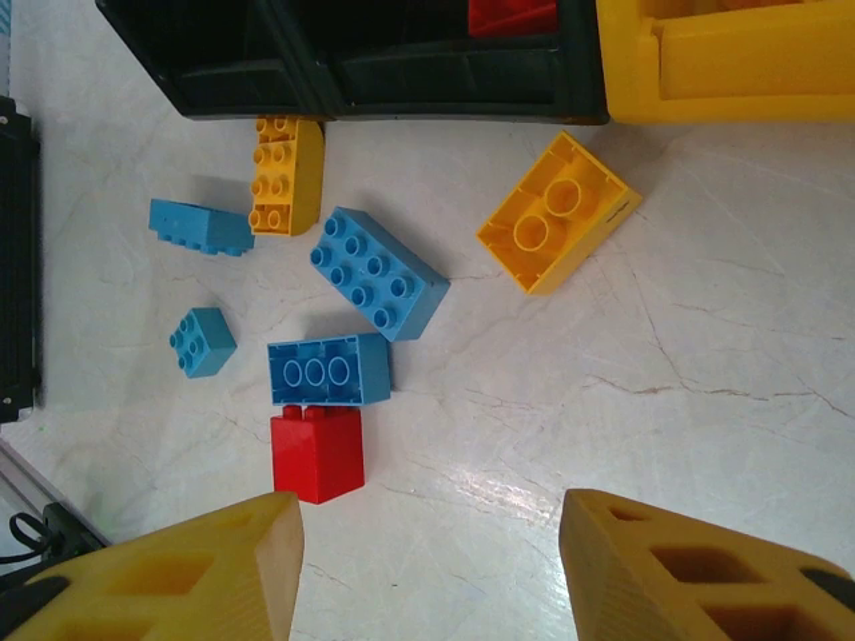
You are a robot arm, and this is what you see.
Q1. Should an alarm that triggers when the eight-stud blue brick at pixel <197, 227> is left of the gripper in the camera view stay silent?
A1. no

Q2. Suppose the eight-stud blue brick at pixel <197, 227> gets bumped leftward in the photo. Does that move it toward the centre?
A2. no

